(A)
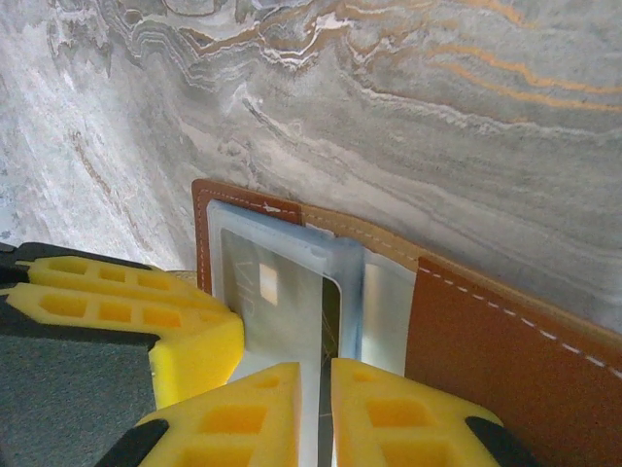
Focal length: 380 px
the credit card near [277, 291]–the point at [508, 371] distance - 5.9 cm
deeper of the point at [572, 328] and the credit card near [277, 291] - the credit card near [277, 291]
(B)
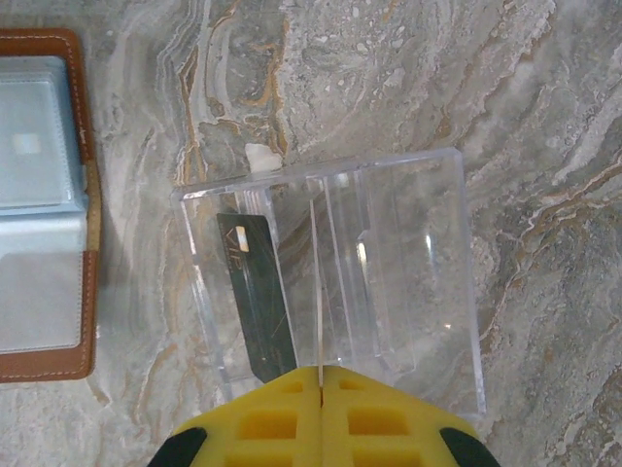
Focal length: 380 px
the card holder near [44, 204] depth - 16.8 cm
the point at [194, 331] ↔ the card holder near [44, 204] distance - 9.2 cm
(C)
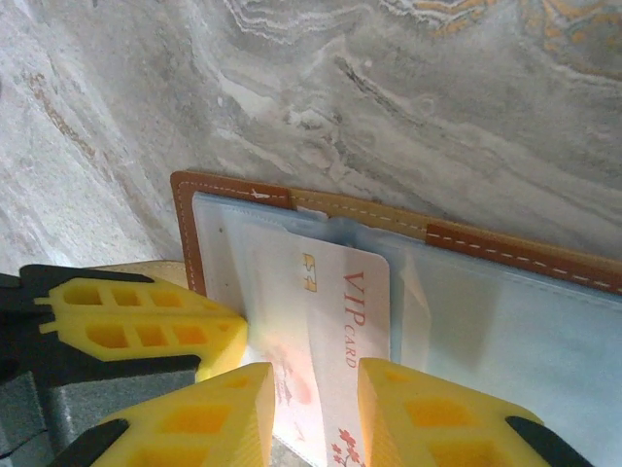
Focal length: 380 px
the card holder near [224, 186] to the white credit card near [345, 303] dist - 5.7 cm
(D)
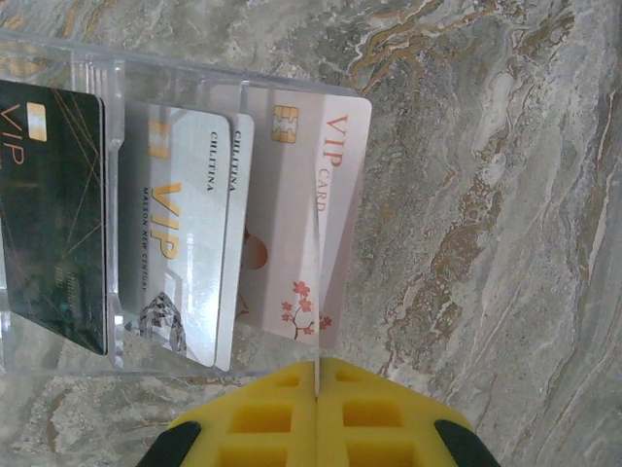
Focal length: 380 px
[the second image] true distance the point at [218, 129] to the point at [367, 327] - 12.7 cm
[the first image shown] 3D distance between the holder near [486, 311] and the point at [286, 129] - 7.1 cm
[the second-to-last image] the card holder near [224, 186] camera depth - 12.8 cm
